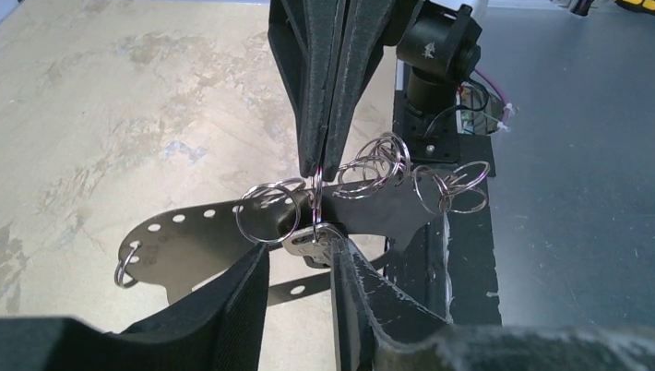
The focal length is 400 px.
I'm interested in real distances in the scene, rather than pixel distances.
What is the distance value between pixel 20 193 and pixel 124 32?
1.091 ft

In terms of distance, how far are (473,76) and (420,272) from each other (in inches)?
12.73

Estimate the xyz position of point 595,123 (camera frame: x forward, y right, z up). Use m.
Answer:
(0.516, 0.352, 0.082)

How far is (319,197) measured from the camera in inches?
5.77

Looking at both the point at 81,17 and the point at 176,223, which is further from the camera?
the point at 81,17

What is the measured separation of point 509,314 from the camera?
37.9 centimetres

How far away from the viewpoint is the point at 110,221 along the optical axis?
0.455 meters

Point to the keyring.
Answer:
(269,214)

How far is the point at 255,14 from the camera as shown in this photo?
691 mm

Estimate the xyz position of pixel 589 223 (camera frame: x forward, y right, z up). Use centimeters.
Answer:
(43.2, 28.7, -4.2)

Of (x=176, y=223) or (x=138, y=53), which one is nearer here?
(x=176, y=223)

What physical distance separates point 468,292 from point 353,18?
1.114 feet

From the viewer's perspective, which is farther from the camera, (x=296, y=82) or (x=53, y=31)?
(x=53, y=31)

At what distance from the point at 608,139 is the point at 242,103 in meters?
0.486

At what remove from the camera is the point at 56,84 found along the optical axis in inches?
23.48

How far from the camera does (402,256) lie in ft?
1.381

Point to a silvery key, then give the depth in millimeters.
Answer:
(310, 240), 157 millimeters

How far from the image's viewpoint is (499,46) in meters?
0.613

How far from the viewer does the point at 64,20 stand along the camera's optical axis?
2.284 feet
